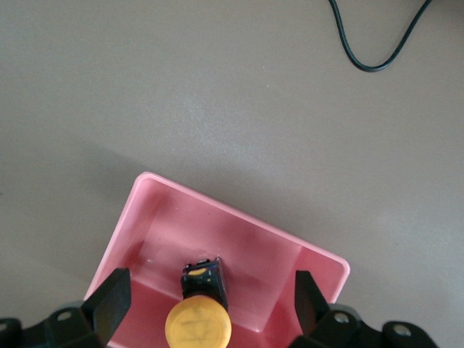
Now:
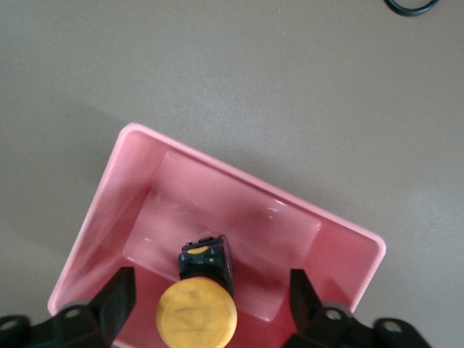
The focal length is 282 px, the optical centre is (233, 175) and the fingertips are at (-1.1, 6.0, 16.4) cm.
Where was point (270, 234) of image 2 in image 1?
[258, 254]
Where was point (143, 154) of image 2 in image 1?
[152, 194]
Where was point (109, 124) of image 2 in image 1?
[118, 162]
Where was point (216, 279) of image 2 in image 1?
[213, 297]
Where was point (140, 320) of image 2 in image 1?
[149, 333]
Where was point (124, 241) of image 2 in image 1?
[133, 263]
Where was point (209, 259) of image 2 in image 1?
[207, 280]
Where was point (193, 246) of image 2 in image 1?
[193, 268]
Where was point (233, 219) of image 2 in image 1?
[226, 242]
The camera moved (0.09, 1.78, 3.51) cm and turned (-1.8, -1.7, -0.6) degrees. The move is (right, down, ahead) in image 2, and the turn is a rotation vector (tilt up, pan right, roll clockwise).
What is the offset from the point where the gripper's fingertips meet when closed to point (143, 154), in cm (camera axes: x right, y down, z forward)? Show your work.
In image 1: (152, 194)
Lens distortion: small
Corrected for the turn = (152, 194) rotated by (1.8, 1.7, 0.6) degrees = (161, 184)
Shift in y = 184 - 154 = 30 px
Pixels from centre = 184 - 175 = 9 px
Depth = (focal length * move down - pixels from centre * move ahead) / shift = (282 * 1.78 - 9 * 3.51) / 30 = (501.96 - 31.59) / 30 = 470.37 / 30 = 15.7 cm
Right of the camera = (x - centre x) * depth / focal length = (143 - 233) * 15.7 / 282 = -5.0 cm
Down from the camera = (y - centre y) * depth / focal length = (154 - 175) * 15.7 / 282 = -1.2 cm
From the fingertips = (right, down, depth) - fingertips = (-5.0, -1.2, 15.7) - (-1.1, 6.0, 16.4) = (-3.9, -7.2, -0.7) cm
Between the fingers? no
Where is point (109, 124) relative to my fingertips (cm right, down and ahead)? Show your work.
In image 1: (118, 162)
Lens distortion: small
Corrected for the turn = (118, 162) rotated by (1.8, 1.7, 0.6) degrees = (128, 152)
Shift in y = 152 - 124 = 28 px
Pixels from centre = 152 - 175 = -23 px
Depth = (focal length * move down - pixels from centre * move ahead) / shift = (282 * 1.78 - (-23) * 3.51) / 28 = (501.96 - (-80.73)) / 28 = 582.69 / 28 = 20.8 cm
Right of the camera ~ -9.3 cm
Down from the camera ~ -3.8 cm
From the fingertips = (right, down, depth) - fingertips = (-9.3, -3.8, 20.8) - (-1.1, 6.0, 16.4) = (-8.2, -9.8, 4.4) cm
Between the fingers? no
